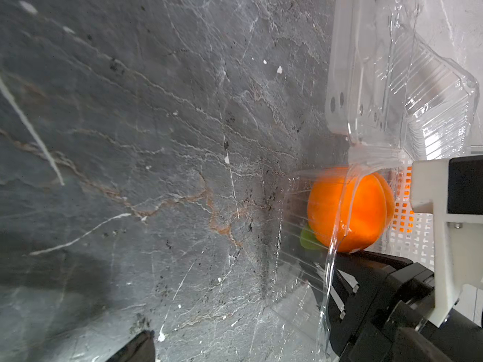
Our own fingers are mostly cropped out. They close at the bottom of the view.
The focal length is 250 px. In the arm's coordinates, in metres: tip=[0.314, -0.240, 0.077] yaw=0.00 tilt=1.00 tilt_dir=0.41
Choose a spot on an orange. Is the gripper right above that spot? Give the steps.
Orange: at (362, 232)
Where the gripper would land: (181, 303)
Error right in the image ≈ 0.106 m
Error up in the image ≈ 0.024 m
Image right, in the arm's axes = (cos(yaw), sin(yaw)) = (cos(0.00), sin(0.00)) = (1.000, 0.000)
Image up, in the arm's axes = (-sin(yaw), cos(yaw)) = (0.000, 1.000)
Move = error right · image right + error up · image up = 0.106 · (1.000, 0.000) + 0.024 · (0.000, 1.000) = (0.106, 0.024) m
New position = tip + move = (0.314, -0.240) + (0.106, 0.024) = (0.420, -0.216) m
Distance to move = √(0.106² + 0.024²) = 0.109 m
Lined up (within 0.02 m)? 0.109 ≥ 0.02, so no
